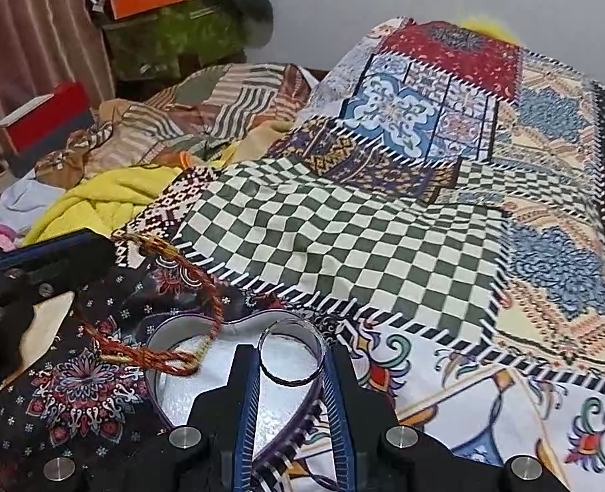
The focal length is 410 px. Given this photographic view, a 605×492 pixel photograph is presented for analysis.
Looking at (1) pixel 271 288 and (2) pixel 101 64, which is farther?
(2) pixel 101 64

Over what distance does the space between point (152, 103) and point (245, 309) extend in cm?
98.4

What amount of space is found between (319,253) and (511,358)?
5.80 inches

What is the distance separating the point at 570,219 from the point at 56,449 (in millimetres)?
485

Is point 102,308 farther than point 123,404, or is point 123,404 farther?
point 102,308

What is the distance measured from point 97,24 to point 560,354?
185.0 cm

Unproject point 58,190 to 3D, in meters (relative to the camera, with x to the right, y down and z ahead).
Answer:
(-0.457, -0.108, 0.672)

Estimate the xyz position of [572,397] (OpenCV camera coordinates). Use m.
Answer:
(0.157, 0.085, 0.188)

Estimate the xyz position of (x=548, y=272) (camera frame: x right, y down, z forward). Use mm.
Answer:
(193, 19, 280)

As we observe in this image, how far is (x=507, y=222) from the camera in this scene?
347 millimetres

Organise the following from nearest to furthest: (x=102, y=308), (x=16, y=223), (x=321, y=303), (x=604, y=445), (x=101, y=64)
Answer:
(x=604, y=445)
(x=321, y=303)
(x=102, y=308)
(x=16, y=223)
(x=101, y=64)

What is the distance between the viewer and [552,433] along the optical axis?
0.597ft

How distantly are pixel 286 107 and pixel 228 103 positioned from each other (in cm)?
16.0

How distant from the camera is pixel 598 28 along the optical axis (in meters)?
0.926

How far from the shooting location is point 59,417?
209 mm

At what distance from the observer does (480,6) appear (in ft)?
3.685

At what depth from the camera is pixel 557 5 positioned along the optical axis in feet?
3.172

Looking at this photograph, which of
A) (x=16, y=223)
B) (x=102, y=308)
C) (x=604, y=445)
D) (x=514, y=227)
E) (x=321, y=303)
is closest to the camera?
(x=604, y=445)

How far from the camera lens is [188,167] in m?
0.440

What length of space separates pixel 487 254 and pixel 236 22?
164.2 centimetres

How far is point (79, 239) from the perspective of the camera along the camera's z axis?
5.74 inches

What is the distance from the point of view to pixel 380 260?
0.276 m

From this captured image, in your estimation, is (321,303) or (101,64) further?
(101,64)
